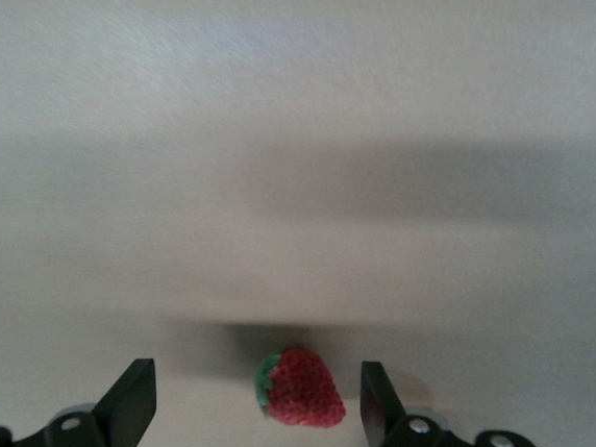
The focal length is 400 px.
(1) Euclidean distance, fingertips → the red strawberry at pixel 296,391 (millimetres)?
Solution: 16 millimetres
